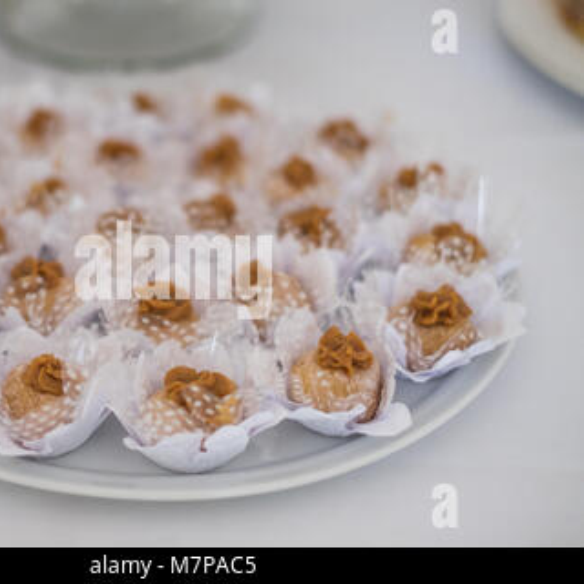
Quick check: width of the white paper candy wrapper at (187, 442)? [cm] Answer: 6.7 centimetres
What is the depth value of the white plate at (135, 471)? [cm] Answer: 55.7 centimetres
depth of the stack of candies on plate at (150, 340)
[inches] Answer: 23.2 inches
